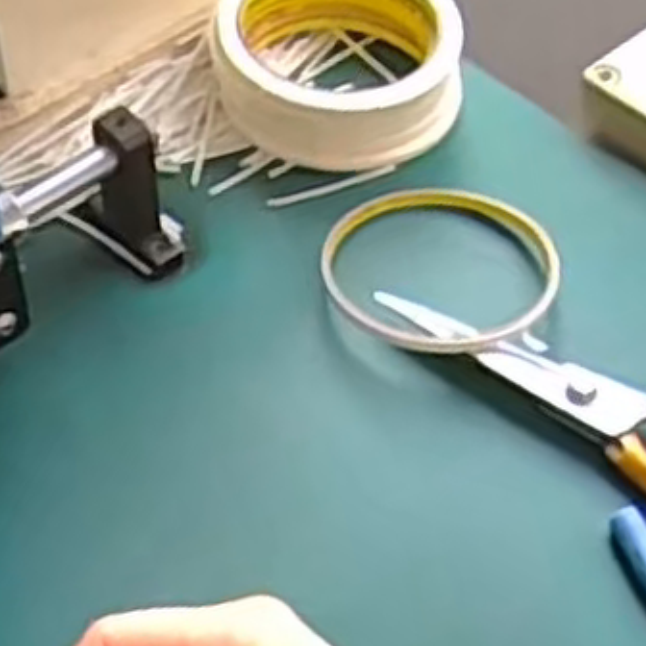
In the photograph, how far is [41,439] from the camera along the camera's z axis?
439mm

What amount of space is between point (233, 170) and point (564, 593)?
0.201 meters

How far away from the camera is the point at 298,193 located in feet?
1.676

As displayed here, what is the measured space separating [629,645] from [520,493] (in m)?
0.057

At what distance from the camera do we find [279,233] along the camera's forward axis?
0.492 meters

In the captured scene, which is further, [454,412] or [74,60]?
[74,60]

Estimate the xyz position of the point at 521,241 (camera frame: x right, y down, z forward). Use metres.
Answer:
(0.070, -0.029, 0.484)

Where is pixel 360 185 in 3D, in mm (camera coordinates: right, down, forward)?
(14, -52, 515)

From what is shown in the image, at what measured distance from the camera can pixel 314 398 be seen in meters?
0.456

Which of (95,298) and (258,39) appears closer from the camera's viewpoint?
(95,298)

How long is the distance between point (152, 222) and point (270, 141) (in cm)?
6.7

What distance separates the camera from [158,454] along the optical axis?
0.447m

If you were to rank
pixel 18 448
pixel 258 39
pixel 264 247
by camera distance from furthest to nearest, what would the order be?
pixel 258 39 → pixel 264 247 → pixel 18 448

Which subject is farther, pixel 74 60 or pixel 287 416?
pixel 74 60

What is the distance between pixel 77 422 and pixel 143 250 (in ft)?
0.232

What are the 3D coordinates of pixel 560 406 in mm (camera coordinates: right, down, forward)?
(76, 27, 437)

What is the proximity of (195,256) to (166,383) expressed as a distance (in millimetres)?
55

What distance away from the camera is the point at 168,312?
469mm

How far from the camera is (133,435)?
0.447 meters

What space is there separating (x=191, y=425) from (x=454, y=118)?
0.558ft

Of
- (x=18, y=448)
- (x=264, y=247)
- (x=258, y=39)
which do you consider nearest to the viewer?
(x=18, y=448)

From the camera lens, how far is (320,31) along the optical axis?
569 mm

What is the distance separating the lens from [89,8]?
1.702 feet
